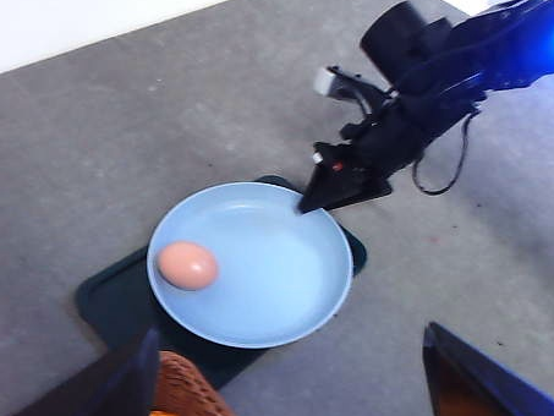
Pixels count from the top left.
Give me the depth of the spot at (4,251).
Approx. 58.1 cm
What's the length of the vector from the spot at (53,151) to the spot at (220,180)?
Approx. 20.4 cm
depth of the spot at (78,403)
Approx. 9.2 cm
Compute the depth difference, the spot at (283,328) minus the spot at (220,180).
Approx. -13.6 cm
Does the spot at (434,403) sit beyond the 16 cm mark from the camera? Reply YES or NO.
NO
